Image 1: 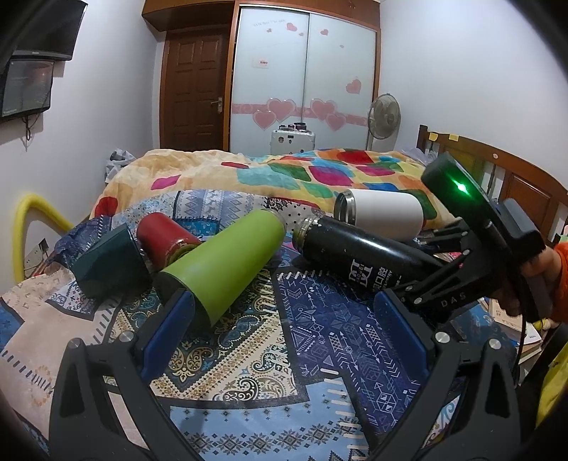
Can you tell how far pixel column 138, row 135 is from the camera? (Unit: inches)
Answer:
72.2 inches
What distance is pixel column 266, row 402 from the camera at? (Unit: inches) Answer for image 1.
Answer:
4.7 inches
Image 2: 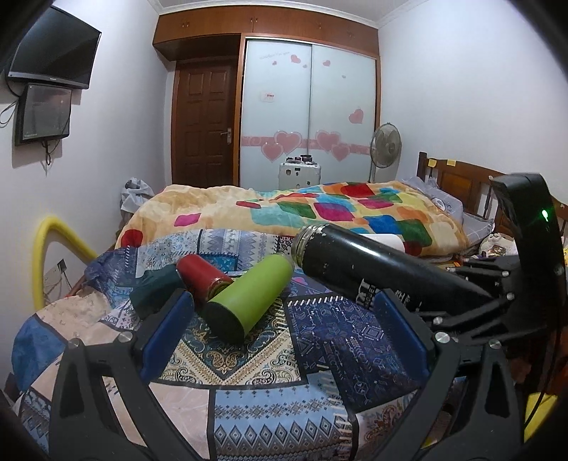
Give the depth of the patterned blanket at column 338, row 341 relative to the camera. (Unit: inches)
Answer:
10.3 inches
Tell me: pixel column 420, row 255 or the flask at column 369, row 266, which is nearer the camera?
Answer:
the flask at column 369, row 266
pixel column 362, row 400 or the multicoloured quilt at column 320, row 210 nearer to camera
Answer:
pixel column 362, row 400
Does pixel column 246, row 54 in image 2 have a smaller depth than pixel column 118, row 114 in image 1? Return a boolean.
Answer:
false
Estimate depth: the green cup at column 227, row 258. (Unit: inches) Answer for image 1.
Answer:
7.6 inches
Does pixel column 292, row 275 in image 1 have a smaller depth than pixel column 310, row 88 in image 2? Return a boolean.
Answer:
true
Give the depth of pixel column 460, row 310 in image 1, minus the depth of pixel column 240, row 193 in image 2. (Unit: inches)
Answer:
-35.6 inches
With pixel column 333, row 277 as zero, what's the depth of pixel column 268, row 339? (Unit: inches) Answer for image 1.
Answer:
-3.4 inches
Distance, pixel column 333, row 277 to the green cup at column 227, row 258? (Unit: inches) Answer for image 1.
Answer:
5.3 inches
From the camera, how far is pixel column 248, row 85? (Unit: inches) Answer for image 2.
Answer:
72.1 inches
